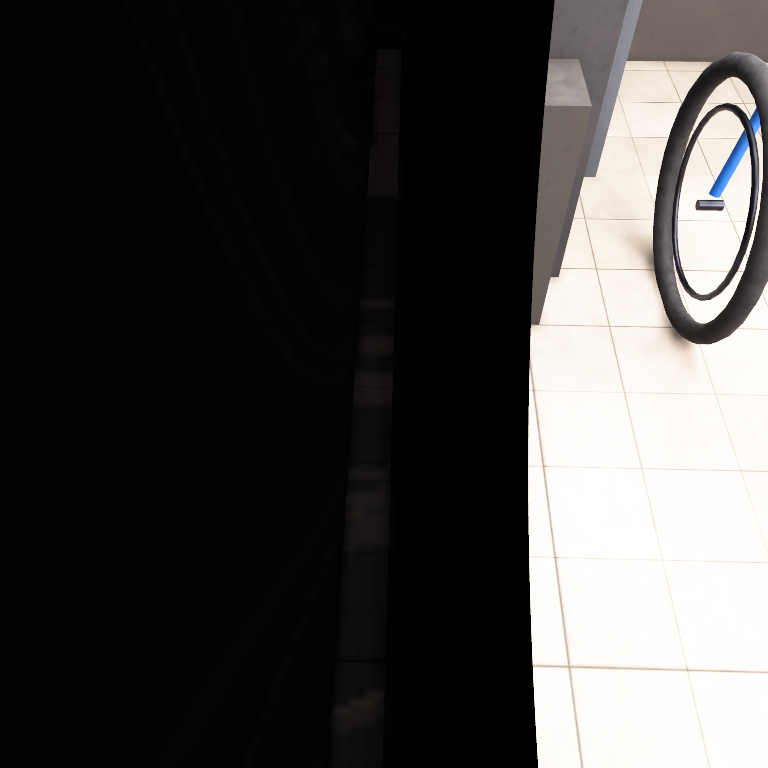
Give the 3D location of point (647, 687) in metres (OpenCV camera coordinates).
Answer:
(0.663, 0.764, 1.817)

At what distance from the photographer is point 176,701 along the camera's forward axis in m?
0.493

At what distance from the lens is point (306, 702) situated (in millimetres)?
1250

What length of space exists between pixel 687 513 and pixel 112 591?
80.58 inches

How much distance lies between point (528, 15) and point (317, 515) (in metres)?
1.374

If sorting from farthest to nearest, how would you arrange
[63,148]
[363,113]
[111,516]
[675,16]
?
[675,16]
[363,113]
[111,516]
[63,148]

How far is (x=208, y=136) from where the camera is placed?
1.786 feet

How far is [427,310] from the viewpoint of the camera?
0.091m

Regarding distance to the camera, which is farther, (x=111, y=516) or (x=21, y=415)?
(x=111, y=516)

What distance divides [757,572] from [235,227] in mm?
1918

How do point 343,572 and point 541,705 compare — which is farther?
point 343,572

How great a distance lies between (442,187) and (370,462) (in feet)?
7.175

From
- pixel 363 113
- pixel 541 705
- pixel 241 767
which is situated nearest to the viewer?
pixel 241 767

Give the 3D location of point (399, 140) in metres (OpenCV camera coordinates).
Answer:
(0.068, -1.072, 3.179)

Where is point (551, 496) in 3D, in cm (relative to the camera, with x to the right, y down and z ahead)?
(50.1, 33.6, 215.8)

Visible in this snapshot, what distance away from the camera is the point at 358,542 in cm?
206.7

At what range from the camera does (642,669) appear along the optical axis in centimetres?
184.5

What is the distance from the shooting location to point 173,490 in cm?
47.7

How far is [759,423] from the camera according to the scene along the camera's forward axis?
7.623 ft

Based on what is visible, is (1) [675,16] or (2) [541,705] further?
(1) [675,16]

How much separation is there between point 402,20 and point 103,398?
387.5 cm

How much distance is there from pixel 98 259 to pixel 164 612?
0.235 meters

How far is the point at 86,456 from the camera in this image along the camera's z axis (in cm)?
34.2
